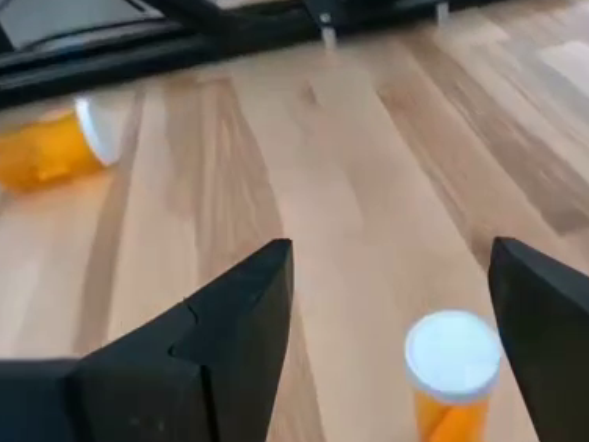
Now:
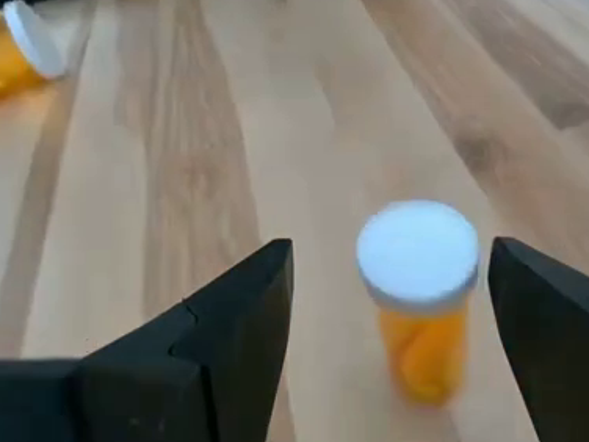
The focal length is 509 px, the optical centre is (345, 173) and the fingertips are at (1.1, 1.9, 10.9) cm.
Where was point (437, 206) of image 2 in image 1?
[466, 314]
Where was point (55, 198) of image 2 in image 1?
[117, 277]
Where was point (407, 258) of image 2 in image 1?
[443, 356]
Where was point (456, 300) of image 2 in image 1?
[481, 392]
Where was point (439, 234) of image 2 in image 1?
[467, 337]
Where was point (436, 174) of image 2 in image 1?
[453, 271]
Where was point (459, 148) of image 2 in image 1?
[473, 248]
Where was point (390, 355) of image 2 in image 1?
[422, 432]
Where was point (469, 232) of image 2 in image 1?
[491, 337]
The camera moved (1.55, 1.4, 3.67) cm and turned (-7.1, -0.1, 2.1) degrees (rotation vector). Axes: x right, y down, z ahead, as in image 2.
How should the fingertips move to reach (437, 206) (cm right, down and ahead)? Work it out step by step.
Same point in image 1: (466, 314)
Lens distortion: small
Corrected for the turn = (466, 314) rotated by (7.1, 0.1, -2.1) degrees = (468, 244)
Disparity in y = 244 - 206 = 38 px
Pixels from centre = 244 - 173 = 71 px
Depth = (focal length * move down - pixels from centre * move ahead) / disparity = (509 * 1.4 - 71 * 3.67) / 38 = (712.6 - 260.57) / 38 = 452.03 / 38 = 11.9 cm
Right of the camera = (x - centre x) * depth / focal length = (437 - 345) * 11.9 / 509 = 2.2 cm
Down from the camera = (y - centre y) * depth / focal length = (206 - 173) * 11.9 / 509 = 0.8 cm
From the fingertips = (right, down, depth) - fingertips = (2.2, 0.8, 11.9) - (1.1, 1.9, 10.9) = (1.1, -1.1, 1.0) cm
Between the fingers? maybe
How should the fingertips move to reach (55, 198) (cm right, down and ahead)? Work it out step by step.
Same point in image 1: (117, 277)
Lens distortion: small
Corrected for the turn = (117, 277) rotated by (7.1, 0.1, -2.1) degrees = (125, 221)
Disparity in x = 125 - 55 = 70 px
Pixels from centre = 125 - 345 = -220 px
Depth = (focal length * move right - pixels from centre * move ahead) / disparity = (509 * 1.55 - (-220) * 3.67) / 70 = (788.95 - (-807.4)) / 70 = 1596.35 / 70 = 22.8 cm
Right of the camera ≈ -13.1 cm
Down from the camera ≈ 1.1 cm
From the fingertips = (right, down, depth) - fingertips = (-13.1, 1.1, 22.8) - (1.1, 1.9, 10.9) = (-14.2, -0.8, 11.9) cm
Between the fingers? no
